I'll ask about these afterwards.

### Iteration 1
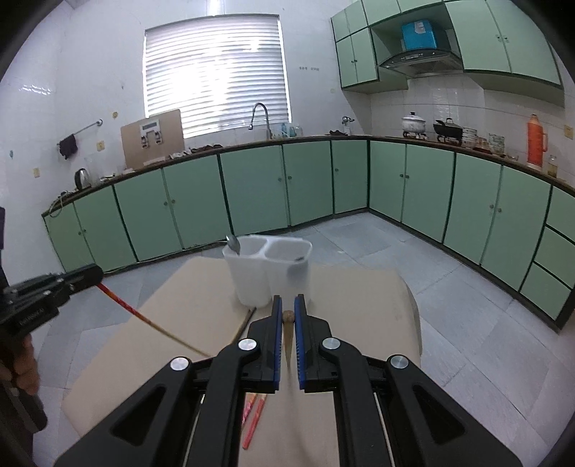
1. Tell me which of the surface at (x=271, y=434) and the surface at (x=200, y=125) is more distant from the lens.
The surface at (x=200, y=125).

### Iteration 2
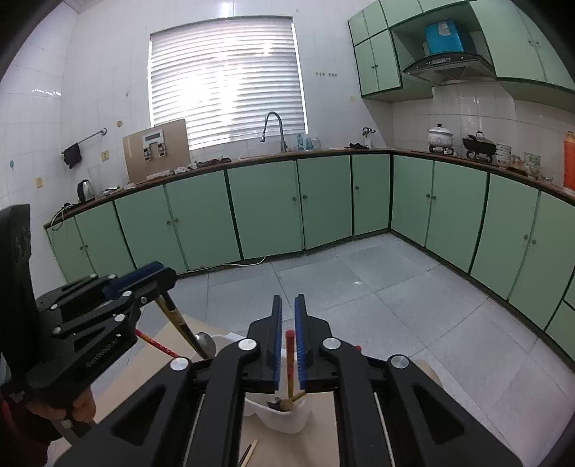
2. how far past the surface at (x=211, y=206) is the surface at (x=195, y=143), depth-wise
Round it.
That's about 0.3 m.
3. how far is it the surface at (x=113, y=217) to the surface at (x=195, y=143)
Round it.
Approximately 1.0 m.

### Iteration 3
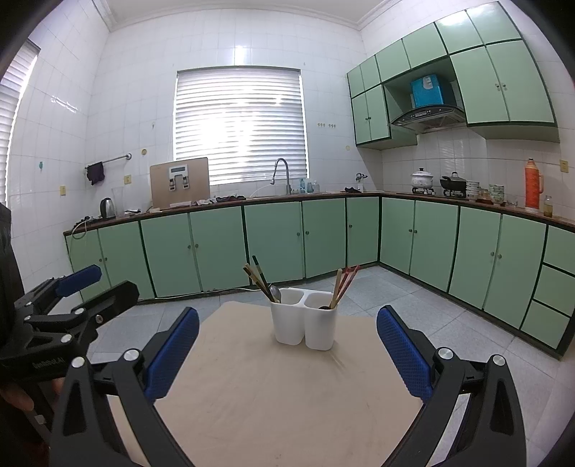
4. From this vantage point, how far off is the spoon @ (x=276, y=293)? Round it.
Looks like 0.5 m.
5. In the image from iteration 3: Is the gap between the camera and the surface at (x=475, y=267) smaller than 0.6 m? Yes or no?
no
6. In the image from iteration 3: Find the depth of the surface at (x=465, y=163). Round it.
I'd say 1.5 m.
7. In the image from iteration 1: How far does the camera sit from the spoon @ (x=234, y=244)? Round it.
About 0.4 m.
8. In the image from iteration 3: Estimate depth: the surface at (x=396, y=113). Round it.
Approximately 1.8 m.
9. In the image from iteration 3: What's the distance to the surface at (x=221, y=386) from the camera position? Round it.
The depth is 0.4 m.
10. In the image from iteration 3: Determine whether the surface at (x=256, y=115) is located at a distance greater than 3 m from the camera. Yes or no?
no
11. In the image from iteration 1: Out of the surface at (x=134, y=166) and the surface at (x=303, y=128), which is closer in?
The surface at (x=134, y=166) sits closer.
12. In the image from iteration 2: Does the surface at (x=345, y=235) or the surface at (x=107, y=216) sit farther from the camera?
I think the surface at (x=345, y=235).
